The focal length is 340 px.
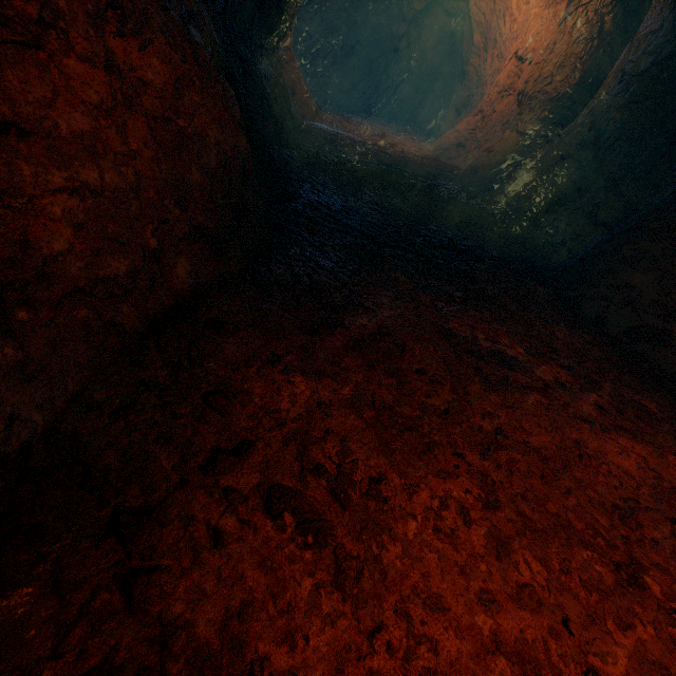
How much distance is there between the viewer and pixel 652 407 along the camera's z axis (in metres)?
2.46

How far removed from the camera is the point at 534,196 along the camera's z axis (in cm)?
553

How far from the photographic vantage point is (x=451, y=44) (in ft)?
38.9

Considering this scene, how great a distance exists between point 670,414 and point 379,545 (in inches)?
100

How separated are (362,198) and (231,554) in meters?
4.38

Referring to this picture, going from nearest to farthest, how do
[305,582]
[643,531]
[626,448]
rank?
1. [305,582]
2. [643,531]
3. [626,448]

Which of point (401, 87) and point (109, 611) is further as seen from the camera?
point (401, 87)

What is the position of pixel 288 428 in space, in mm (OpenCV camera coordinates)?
(-219, 403, 1508)

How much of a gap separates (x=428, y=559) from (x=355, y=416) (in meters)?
0.66

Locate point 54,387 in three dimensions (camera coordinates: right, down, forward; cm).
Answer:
(-105, 18, 126)

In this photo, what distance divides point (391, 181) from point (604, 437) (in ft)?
14.9

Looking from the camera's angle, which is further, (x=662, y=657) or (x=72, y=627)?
(x=662, y=657)

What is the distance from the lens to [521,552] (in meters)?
1.40

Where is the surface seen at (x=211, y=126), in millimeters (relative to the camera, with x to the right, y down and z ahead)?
(-748, -1254, 2002)

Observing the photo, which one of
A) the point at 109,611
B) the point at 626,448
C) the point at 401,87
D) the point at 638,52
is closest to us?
the point at 109,611

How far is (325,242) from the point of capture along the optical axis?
3123 mm

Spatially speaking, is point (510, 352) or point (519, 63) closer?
point (510, 352)

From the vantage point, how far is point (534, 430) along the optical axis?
1875 millimetres

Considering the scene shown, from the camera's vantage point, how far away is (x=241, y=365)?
1658 mm

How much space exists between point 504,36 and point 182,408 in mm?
12017

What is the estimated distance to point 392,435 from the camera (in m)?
1.68

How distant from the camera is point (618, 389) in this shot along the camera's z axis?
2.55m

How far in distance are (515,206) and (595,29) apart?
3.30 meters
